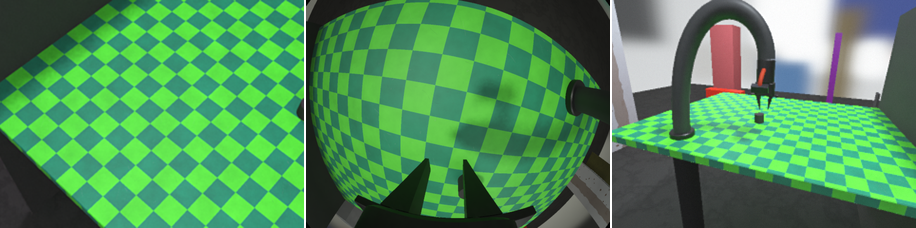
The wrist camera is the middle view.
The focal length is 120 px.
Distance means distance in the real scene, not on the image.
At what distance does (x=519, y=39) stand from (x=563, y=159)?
359 mm

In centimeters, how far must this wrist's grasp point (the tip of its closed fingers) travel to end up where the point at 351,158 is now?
32.9

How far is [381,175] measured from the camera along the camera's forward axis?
227 mm

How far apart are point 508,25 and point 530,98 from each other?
0.458 ft

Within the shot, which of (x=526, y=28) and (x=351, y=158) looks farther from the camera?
(x=351, y=158)

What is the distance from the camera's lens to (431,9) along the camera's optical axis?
0.456 ft

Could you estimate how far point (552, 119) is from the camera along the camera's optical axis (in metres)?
0.20

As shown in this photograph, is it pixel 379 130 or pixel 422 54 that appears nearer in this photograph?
pixel 422 54

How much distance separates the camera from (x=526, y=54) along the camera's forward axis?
6.38 inches

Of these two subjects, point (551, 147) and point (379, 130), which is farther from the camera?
point (551, 147)

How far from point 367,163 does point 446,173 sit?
0.684 ft

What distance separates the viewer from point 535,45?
0.515 ft

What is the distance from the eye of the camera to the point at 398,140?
0.654 ft

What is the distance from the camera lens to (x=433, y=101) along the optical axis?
0.596 ft

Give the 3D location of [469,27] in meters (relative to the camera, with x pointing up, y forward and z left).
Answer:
(0.140, 0.151, -0.019)

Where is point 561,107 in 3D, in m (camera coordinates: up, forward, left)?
(0.016, 0.189, -0.234)

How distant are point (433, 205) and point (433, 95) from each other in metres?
0.30

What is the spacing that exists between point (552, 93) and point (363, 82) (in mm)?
381

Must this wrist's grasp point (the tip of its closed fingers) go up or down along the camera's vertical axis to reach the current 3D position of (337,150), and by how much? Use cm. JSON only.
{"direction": "down", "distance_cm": 7.2}

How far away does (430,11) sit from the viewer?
0.14 metres

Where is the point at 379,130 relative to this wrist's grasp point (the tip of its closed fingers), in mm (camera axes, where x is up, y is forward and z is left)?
(11, 101, 147)

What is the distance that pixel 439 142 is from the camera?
201mm

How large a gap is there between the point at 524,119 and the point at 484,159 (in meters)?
0.11

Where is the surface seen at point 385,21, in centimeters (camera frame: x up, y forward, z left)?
(17.4, 13.9, 13.6)

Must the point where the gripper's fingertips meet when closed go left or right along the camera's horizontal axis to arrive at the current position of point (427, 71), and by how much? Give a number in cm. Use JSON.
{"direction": "left", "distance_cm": 3.8}
